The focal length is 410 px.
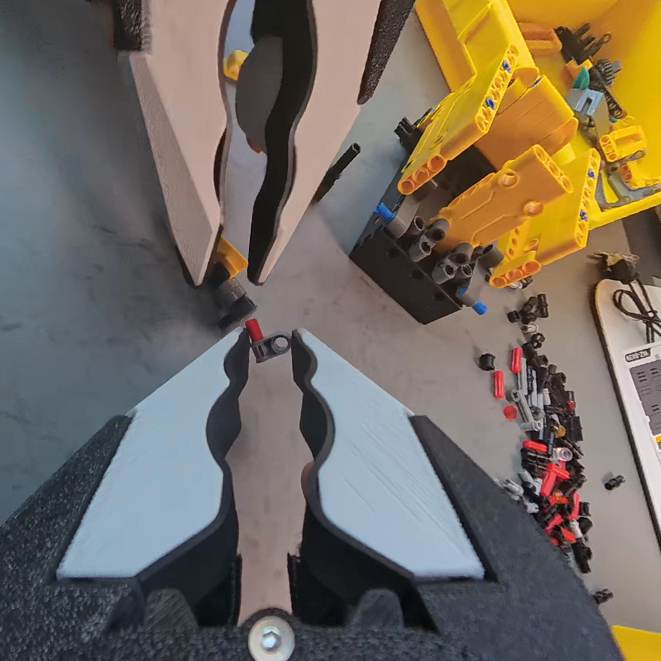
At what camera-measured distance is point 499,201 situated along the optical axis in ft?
0.611

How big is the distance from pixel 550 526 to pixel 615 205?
0.914 feet

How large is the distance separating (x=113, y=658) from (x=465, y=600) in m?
0.048

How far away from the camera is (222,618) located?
12.8cm

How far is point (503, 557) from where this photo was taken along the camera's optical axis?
66mm

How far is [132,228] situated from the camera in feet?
0.504

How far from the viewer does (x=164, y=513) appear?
0.065m

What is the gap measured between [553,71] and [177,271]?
422 millimetres

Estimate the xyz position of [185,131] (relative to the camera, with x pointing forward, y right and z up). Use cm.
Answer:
(10.9, -4.0, 5.1)

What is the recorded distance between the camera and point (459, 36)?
28.7 centimetres

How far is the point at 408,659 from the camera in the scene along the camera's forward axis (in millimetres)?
48

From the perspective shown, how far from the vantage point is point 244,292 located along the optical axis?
15.9 cm

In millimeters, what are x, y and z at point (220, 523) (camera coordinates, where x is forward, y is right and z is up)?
(65, -19, -33)

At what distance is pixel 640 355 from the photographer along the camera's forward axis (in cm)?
35.0

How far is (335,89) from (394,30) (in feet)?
0.079

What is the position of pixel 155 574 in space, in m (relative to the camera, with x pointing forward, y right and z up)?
(0.056, -0.027, -0.037)

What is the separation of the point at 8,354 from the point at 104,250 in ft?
0.162
